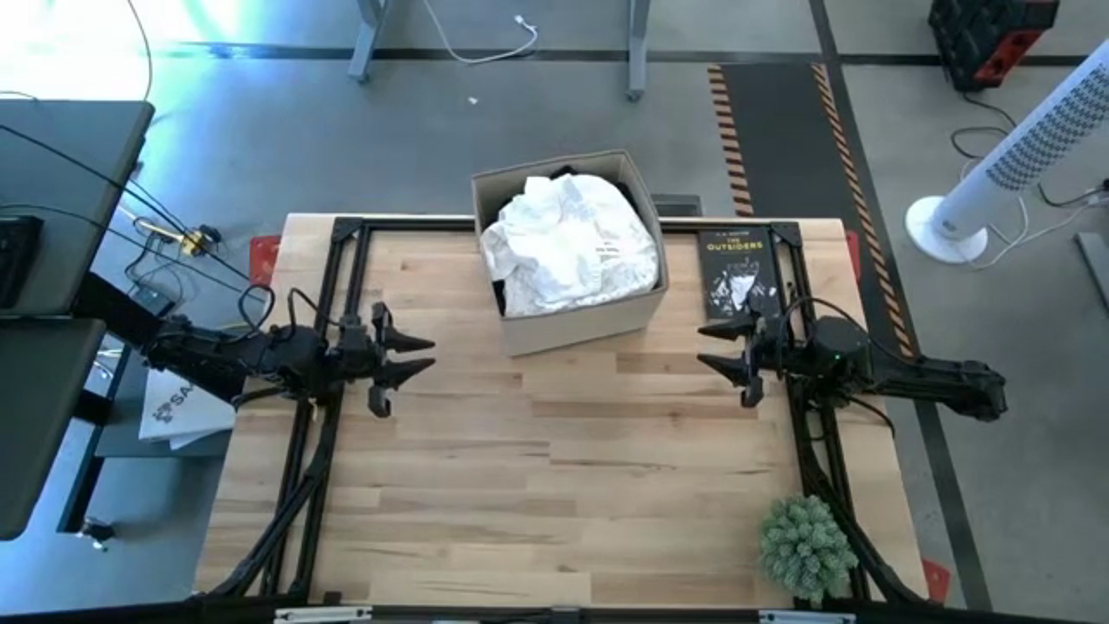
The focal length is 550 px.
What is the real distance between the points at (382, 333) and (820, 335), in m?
0.670
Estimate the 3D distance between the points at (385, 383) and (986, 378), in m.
0.931
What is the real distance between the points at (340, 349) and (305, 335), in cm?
7.7
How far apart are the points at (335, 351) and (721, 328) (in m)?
0.615
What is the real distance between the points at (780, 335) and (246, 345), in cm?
82.1
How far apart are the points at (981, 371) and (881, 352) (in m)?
0.155
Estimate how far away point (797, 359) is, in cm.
86.0
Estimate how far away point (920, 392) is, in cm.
90.8
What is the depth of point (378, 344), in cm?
87.3
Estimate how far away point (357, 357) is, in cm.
81.2
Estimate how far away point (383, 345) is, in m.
0.885
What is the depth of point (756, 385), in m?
0.830
